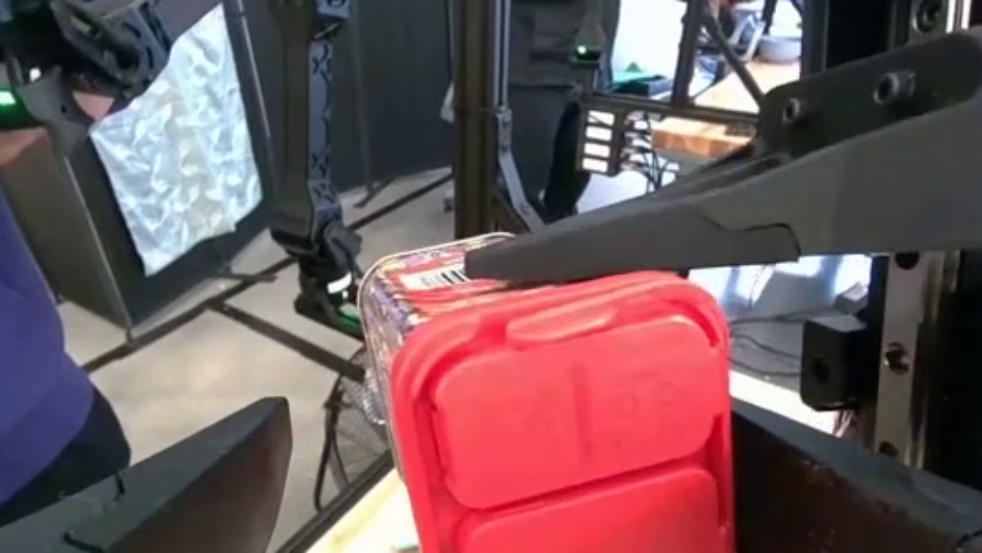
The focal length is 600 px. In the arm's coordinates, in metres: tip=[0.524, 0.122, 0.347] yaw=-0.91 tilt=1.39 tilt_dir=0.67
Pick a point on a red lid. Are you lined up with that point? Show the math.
Red lid: pixel (572, 458)
Spot straight below the gripper: (506, 430)
Offset right in the image ≈ 0.006 m
Offset up in the image ≈ -0.026 m
Image right, in the arm's axes = (cos(yaw), sin(yaw)) = (cos(-0.91), sin(-0.91)) = (0.614, -0.790)
Image up, in the arm's axes = (-sin(yaw), cos(yaw)) = (0.790, 0.614)
Move = offset right × image right + offset up × image up = 0.006 × (0.614, -0.790) + (-0.026) × (0.790, 0.614) = (-0.017, -0.021) m
Goal = tip + move = (0.524, 0.122) + (-0.017, -0.021) = (0.507, 0.101) m
Distance to move = √((-0.017)² + (-0.021)²) = 0.027 m
Lined up (within 0.02 m)? 0.027 ≥ 0.02, so no
